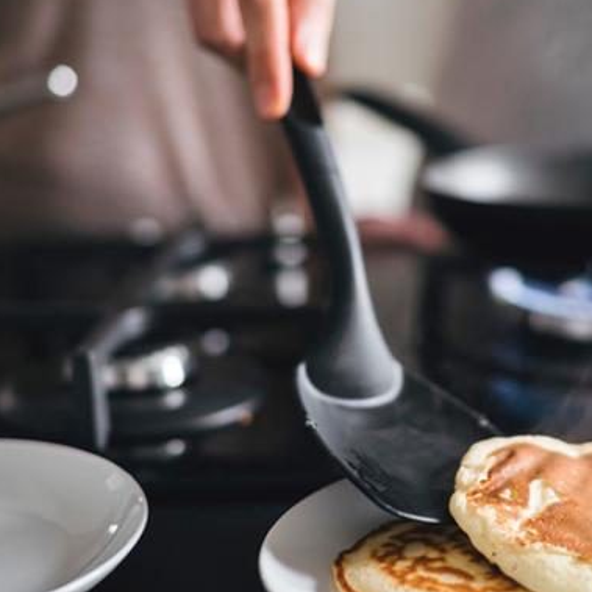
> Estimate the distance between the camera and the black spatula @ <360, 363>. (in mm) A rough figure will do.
660 millimeters
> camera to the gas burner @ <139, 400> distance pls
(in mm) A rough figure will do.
723 millimeters
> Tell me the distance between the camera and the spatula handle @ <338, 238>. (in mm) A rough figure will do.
676 millimeters
